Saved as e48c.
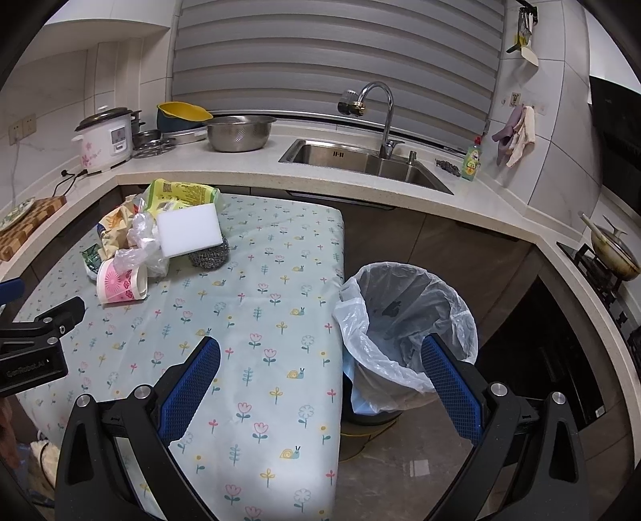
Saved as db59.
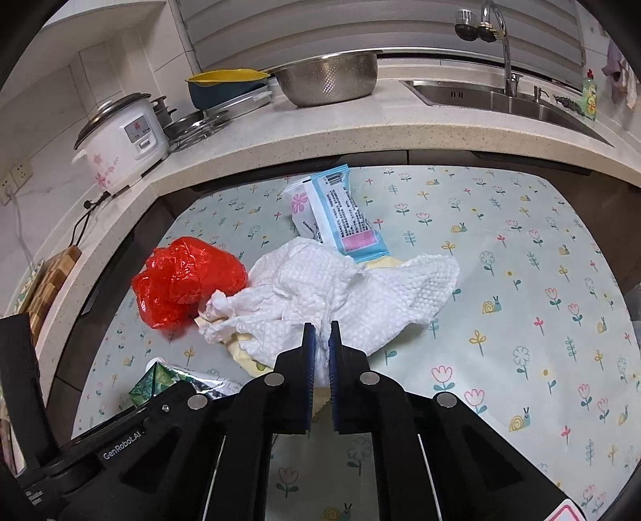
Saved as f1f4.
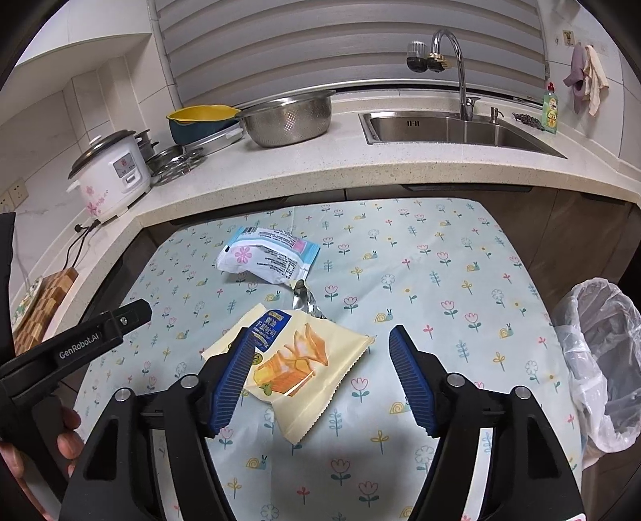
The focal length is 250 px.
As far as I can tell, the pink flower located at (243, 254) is three hundred nine millimetres from the camera.
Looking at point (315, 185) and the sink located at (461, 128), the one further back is the sink located at (461, 128).
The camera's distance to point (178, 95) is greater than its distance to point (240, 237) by four hundred twenty-seven millimetres.
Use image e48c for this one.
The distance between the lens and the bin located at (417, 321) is five hundred thirteen millimetres.
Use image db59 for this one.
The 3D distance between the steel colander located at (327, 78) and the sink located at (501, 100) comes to six hundred nineteen millimetres.
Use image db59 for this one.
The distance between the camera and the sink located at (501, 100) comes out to five hundred twelve millimetres.
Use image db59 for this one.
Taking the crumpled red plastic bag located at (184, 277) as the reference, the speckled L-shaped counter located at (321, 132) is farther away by one hundred fifty millimetres.
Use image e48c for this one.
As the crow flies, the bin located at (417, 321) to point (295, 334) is three hundred eleven millimetres.
